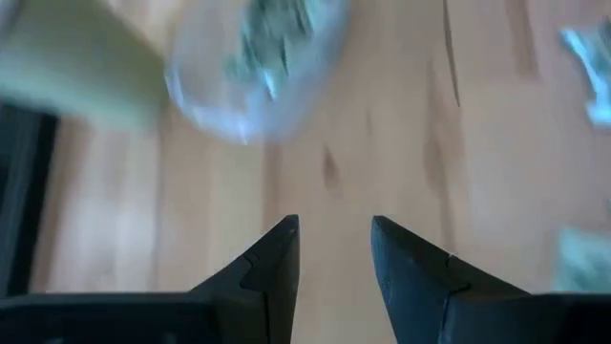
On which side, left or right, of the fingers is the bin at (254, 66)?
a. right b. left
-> b. left
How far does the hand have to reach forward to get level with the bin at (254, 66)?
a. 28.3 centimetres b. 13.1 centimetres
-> b. 13.1 centimetres
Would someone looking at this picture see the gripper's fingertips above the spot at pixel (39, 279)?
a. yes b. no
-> a. yes
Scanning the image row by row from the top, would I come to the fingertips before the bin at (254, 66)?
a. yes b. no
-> b. no
